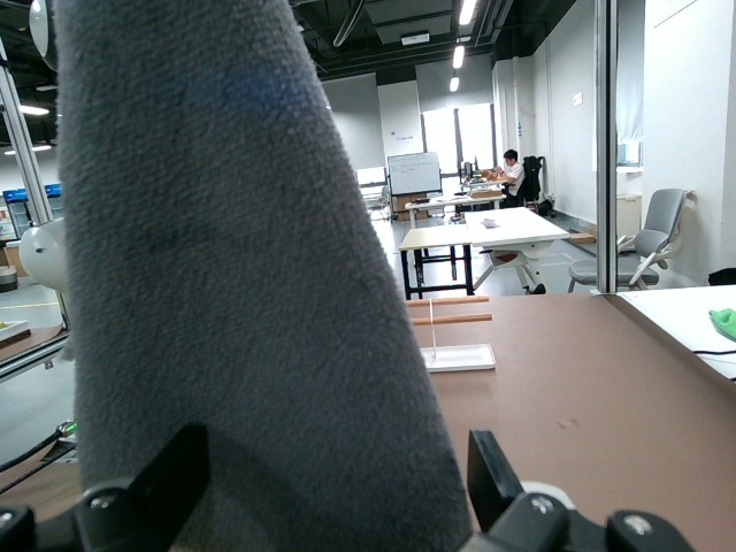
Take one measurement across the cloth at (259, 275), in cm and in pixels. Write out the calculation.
True size ~ 9.1 cm
Endpoints: (70, 288), (388, 267)
Size in the image = sqrt((388 - 70)**2 + (288 - 267)**2) = 319 px
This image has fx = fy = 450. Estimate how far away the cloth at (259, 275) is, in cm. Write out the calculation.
Distance = focal length * true size / size in the image = 450 * 9.1 / 319 = 12.8 cm
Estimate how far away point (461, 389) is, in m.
0.796
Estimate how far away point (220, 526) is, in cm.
14.4
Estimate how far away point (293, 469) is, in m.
0.138
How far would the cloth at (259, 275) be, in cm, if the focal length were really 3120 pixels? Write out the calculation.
Distance = focal length * true size / size in the image = 3120 * 9.1 / 319 = 89.0 cm
